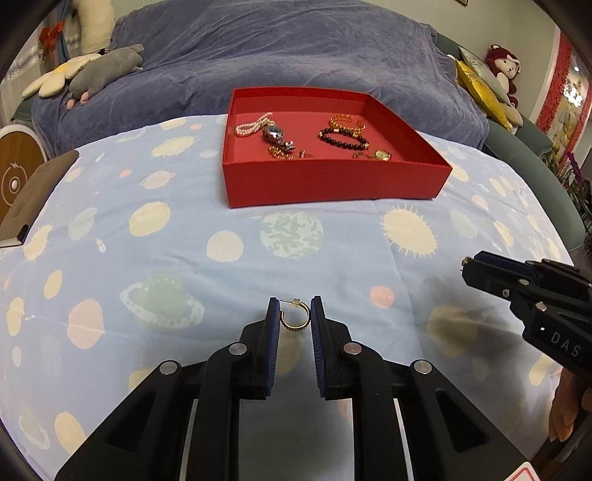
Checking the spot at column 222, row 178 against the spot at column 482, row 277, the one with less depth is the spot at column 482, row 277.
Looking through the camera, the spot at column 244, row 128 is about 28 cm away.
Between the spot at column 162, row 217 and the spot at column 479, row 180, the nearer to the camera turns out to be the spot at column 162, row 217.
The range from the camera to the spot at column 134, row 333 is 12 cm.
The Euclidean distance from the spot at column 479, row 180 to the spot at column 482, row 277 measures 34 cm.
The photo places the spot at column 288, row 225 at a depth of 19 cm.
